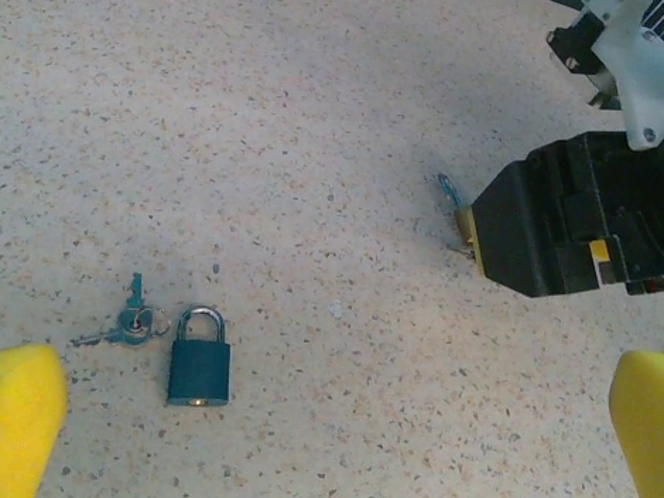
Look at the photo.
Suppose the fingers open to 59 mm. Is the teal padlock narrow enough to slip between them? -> Yes
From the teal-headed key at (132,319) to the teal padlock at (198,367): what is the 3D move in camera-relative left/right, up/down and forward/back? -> Right by 31 mm, down by 17 mm, back by 9 mm
